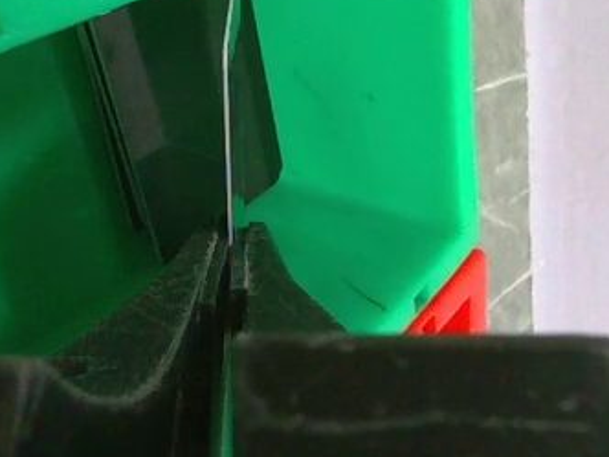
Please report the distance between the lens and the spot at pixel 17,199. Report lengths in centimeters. 17.9 cm.
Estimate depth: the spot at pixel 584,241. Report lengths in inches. Looks like 19.7 in.
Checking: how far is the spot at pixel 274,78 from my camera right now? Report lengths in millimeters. Roughly 219 mm from the viewpoint.
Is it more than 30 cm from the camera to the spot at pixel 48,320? no
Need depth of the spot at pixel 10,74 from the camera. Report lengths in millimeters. Approximately 168 mm.
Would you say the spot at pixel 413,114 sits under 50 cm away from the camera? yes
